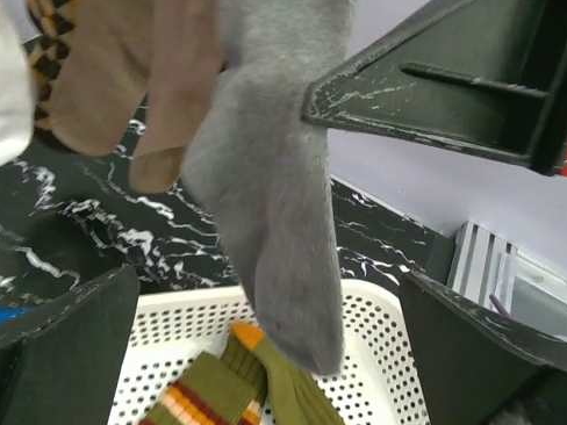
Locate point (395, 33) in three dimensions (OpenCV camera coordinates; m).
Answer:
(0.037, -0.060, 0.152)

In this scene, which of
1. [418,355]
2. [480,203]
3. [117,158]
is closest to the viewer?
[418,355]

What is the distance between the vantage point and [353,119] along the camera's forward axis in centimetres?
15.4

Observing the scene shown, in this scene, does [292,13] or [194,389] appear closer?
[292,13]

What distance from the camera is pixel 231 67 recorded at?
18.0cm

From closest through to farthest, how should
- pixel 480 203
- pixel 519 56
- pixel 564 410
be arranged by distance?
pixel 564 410, pixel 519 56, pixel 480 203

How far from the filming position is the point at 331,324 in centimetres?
17.2

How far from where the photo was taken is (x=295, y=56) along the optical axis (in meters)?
0.166

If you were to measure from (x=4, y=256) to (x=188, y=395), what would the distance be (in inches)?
10.18

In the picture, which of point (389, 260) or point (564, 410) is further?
point (389, 260)

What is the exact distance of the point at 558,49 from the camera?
0.148 meters

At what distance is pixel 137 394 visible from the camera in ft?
1.437

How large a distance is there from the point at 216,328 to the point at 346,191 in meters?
0.319

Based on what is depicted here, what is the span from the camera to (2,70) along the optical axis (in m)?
0.371

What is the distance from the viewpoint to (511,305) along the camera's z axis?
65.2 cm

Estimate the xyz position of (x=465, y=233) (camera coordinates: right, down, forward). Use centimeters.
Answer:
(28.6, 3.4, 71.5)

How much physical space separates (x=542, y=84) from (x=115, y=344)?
0.160 meters

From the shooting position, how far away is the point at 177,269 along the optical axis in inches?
21.19

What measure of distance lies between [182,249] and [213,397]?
190mm

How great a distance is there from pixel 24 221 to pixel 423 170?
0.557 meters

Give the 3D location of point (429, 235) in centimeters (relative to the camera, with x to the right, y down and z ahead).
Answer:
(22.1, 3.5, 69.1)

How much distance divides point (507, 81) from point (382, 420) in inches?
16.95
